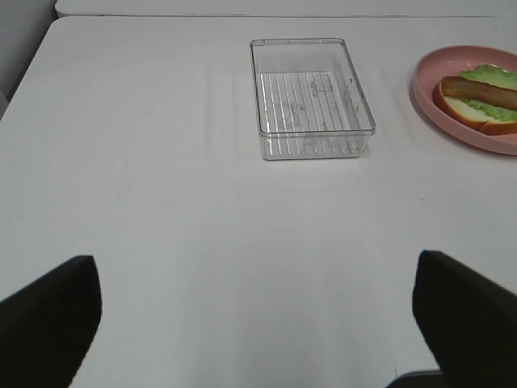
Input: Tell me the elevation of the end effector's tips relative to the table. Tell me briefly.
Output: The tool tip's height over the table is 9.5 inches.
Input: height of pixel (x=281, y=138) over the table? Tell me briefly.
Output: Pixel (x=281, y=138) is 1.5 inches above the table.
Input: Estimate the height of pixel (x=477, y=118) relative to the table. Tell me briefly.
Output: Relative to the table, the height of pixel (x=477, y=118) is 0.9 inches.
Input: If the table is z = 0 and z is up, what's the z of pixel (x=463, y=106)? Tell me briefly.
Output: Pixel (x=463, y=106) is 0.9 inches above the table.
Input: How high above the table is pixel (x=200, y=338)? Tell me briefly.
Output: Measured up from the table, pixel (x=200, y=338) is at 0.0 inches.
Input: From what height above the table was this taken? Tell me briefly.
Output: The lens's height over the table is 14.0 inches.
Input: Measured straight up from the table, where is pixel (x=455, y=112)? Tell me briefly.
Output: Pixel (x=455, y=112) is 0.8 inches above the table.
